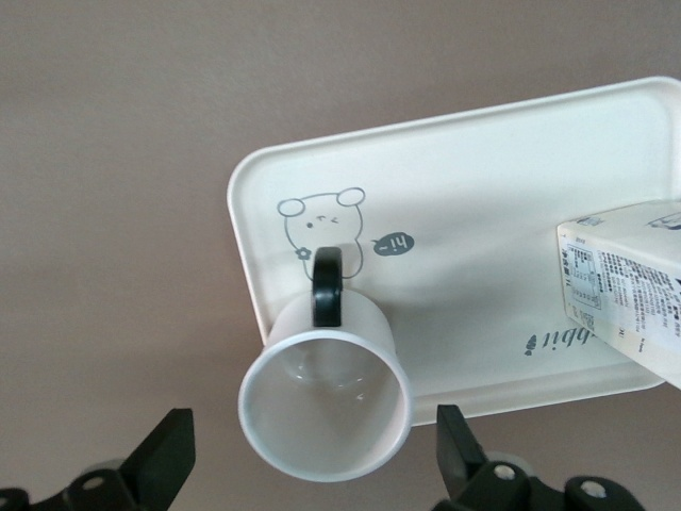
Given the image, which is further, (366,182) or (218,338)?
(218,338)

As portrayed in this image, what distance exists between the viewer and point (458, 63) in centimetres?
25.7

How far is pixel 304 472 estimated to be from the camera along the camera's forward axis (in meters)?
0.236

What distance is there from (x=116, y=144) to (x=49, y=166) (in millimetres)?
49

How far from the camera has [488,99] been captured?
26.3 centimetres

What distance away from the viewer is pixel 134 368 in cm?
31.2

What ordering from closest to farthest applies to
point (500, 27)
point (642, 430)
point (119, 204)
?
1. point (500, 27)
2. point (119, 204)
3. point (642, 430)

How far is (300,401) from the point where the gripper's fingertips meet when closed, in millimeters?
126

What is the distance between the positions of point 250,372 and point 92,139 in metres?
0.188

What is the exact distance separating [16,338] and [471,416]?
34.9 centimetres

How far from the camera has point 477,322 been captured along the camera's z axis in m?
0.301

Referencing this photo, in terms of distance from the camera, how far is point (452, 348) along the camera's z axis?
1.006ft

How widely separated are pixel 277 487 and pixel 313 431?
115 millimetres

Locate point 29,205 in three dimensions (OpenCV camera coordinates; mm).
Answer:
(-216, -37, 281)

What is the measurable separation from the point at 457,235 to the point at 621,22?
162mm

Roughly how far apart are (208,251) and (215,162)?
0.062m

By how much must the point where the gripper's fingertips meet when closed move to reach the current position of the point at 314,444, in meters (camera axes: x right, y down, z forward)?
(-0.008, 0.053, 0.092)

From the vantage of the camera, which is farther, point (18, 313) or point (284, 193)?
point (18, 313)

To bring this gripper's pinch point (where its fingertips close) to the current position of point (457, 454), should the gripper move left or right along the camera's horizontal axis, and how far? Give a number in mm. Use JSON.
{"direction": "right", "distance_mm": 43}

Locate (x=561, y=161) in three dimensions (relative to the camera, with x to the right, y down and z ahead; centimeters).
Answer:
(14.4, -6.6, 27.2)

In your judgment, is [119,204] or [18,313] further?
[18,313]

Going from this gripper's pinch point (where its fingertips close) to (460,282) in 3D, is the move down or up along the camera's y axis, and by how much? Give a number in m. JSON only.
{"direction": "up", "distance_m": 0.046}

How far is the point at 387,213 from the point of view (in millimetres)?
281

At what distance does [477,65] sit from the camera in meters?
0.258

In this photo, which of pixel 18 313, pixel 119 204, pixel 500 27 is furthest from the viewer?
pixel 18 313

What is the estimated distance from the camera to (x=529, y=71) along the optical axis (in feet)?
0.848

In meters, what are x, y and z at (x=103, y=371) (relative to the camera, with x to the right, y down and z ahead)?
(-0.184, 0.085, 0.313)
